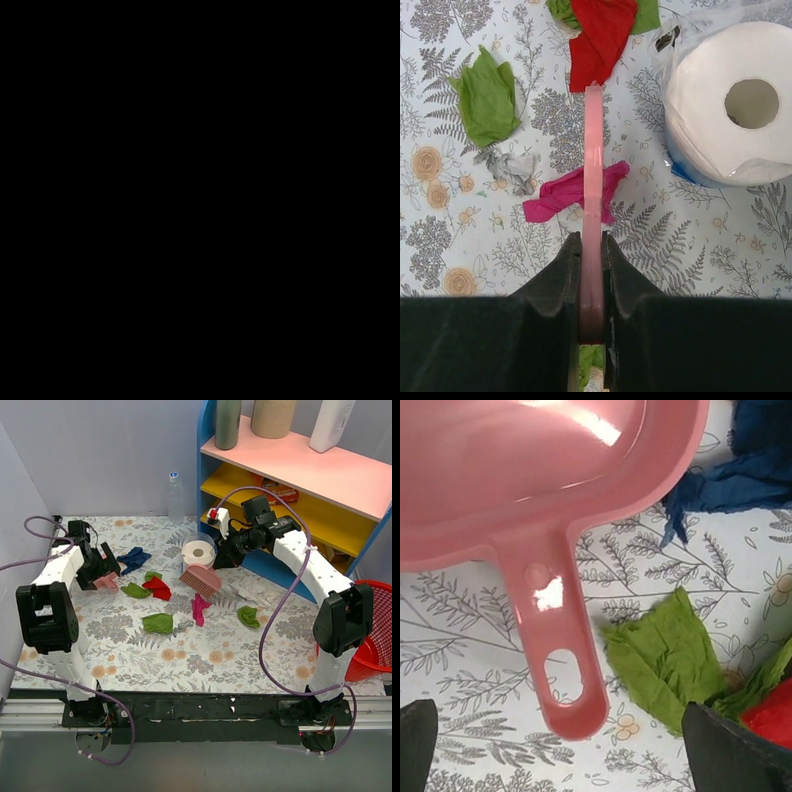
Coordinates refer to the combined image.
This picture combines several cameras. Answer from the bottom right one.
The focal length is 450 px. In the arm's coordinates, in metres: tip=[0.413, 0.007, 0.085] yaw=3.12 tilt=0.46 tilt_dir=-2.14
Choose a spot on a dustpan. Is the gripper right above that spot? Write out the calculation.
Dustpan: pixel (469, 469)
Where the gripper would land: (541, 668)
Gap right in the picture ≈ -0.020 m
Gap up in the picture ≈ 0.070 m
Picture right, in the arm's axes = (cos(yaw), sin(yaw)) = (cos(3.12), sin(3.12)) = (-1.000, 0.022)
Picture up, in the arm's axes = (-sin(yaw), cos(yaw)) = (-0.022, -1.000)
Move = gap right × picture right + gap up × picture up = -0.020 × (-1.000, 0.022) + 0.070 × (-0.022, -1.000) = (0.018, -0.070) m
Goal = tip + move = (0.413, 0.007) + (0.018, -0.070) = (0.431, -0.063) m
Distance to move = √(0.018² + (-0.070)²) = 0.072 m
Lined up (within 0.02 m)? 0.072 ≥ 0.02, so no
